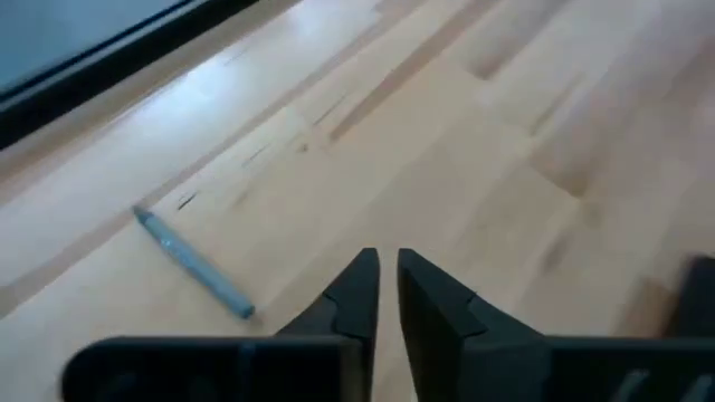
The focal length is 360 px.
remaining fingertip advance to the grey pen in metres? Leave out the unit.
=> 0.075
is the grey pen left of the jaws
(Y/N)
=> Y
